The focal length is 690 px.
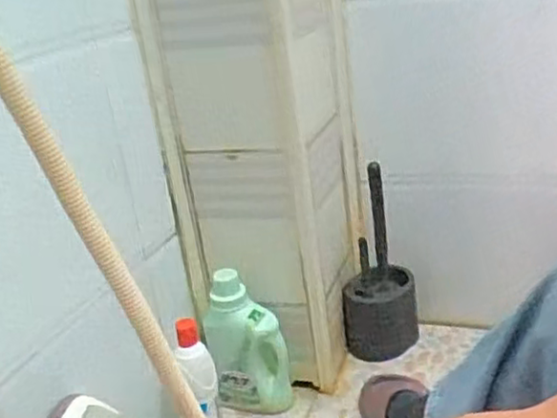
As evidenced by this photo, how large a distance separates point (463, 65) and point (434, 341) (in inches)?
18.69

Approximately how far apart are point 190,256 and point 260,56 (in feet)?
1.034

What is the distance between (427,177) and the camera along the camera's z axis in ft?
3.894

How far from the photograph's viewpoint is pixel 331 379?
45.45 inches

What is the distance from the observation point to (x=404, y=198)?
3.980ft

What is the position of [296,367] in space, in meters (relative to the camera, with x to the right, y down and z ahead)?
(0.030, 0.263, 1.132)

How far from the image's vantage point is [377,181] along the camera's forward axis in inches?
40.18

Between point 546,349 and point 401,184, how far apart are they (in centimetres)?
58.4

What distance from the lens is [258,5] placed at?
40.33 inches

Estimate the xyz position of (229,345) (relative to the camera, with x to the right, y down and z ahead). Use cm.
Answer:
(-7.5, 21.2, 106.9)

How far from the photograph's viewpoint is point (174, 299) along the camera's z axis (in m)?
1.053

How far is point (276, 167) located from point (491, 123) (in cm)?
38.4

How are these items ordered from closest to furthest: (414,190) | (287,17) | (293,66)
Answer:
(287,17) → (293,66) → (414,190)

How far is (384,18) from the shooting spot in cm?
105.8

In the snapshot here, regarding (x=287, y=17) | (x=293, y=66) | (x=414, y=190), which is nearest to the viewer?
(x=287, y=17)

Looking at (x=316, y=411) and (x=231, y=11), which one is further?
(x=316, y=411)

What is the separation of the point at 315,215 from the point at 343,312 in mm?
182

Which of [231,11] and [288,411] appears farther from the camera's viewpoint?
[288,411]

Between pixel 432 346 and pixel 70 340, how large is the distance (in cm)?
63.1

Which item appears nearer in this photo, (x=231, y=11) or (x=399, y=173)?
(x=231, y=11)

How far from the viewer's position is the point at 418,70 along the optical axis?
1115 mm

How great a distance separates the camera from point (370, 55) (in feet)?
3.672

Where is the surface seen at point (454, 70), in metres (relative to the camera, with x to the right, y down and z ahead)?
(0.288, -0.226, 1.124)
